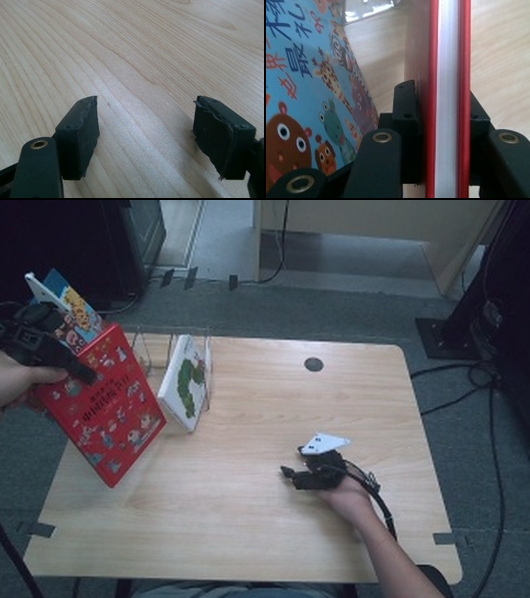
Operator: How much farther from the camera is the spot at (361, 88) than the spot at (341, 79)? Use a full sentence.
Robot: The difference in camera distance, the spot at (361, 88) minus the spot at (341, 79), is 5.8 cm.
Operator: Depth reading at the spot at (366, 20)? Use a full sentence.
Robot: The estimated depth of the spot at (366, 20) from the camera is 32.9 cm.
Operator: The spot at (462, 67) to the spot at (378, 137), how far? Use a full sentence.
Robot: The distance separating the spot at (462, 67) and the spot at (378, 137) is roughly 3.5 cm.
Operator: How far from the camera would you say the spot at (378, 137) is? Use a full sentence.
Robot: Along the camera's viewing axis, the spot at (378, 137) is 7.7 cm out.
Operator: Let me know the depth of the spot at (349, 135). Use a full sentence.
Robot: The spot at (349, 135) is at a depth of 22.2 cm.
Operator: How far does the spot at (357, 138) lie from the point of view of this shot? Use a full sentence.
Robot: Along the camera's viewing axis, the spot at (357, 138) is 23.7 cm out.
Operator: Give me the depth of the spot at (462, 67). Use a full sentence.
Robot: The distance between the lens and the spot at (462, 67) is 7.2 cm.
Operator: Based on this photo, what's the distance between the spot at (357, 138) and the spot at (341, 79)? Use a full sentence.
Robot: Measured in 3D, the distance from the spot at (357, 138) to the spot at (341, 79) is 6.3 cm.
